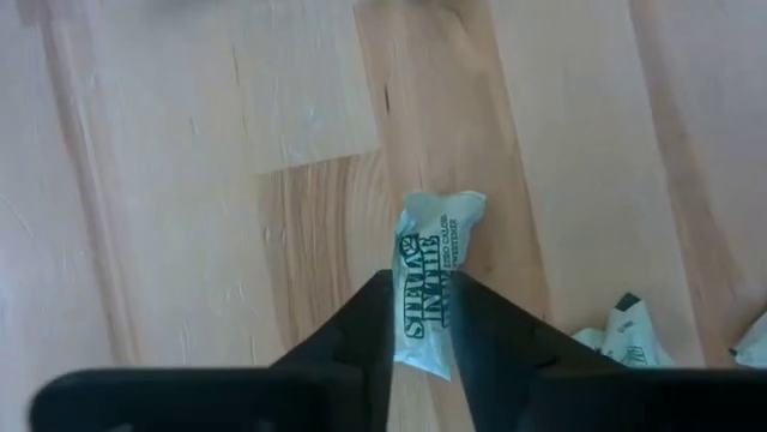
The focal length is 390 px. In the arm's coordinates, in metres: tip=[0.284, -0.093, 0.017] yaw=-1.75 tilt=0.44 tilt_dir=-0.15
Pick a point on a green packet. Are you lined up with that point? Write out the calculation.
Green packet: pixel (438, 220)
Going straight down, the gripper lands at: (422, 287)
Error right in the picture ≈ 0.005 m
Error up in the picture ≈ 0.019 m
Picture right, in the arm's axes = (cos(yaw), sin(yaw)) = (cos(-1.75), sin(-1.75)) = (-0.178, -0.984)
Picture up, in the arm's axes = (-sin(yaw), cos(yaw)) = (0.984, -0.178)
Move = error right · picture right + error up · picture up = 0.005 · (-0.178, -0.984) + 0.019 · (0.984, -0.178) = (0.018, -0.008) m
Goal = tip + move = (0.284, -0.093) + (0.018, -0.008) = (0.302, -0.101) m
Distance to move = √(0.018² + (-0.008)²) = 0.01970 m
Lined up (within 0.02 m)? 0.01970 < 0.02, so yes
